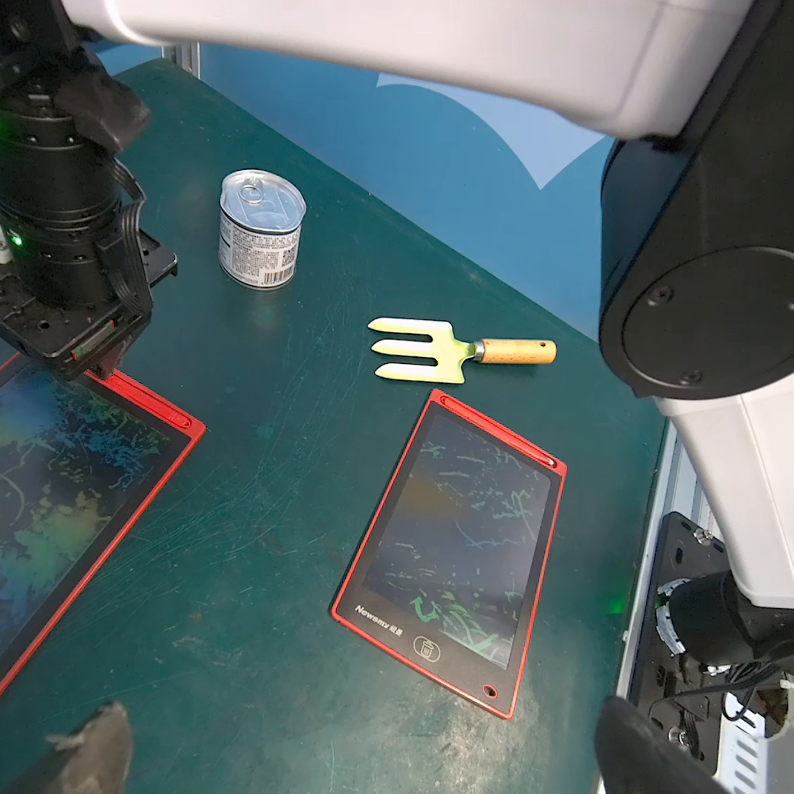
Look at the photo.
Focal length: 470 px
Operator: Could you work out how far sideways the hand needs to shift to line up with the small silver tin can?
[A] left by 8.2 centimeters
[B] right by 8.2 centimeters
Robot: A
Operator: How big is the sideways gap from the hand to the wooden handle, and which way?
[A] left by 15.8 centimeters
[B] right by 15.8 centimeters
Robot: B
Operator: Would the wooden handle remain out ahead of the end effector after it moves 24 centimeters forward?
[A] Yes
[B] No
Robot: A
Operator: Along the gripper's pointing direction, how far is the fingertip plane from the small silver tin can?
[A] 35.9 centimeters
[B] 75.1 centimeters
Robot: A
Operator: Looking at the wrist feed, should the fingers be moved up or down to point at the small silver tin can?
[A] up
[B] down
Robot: A
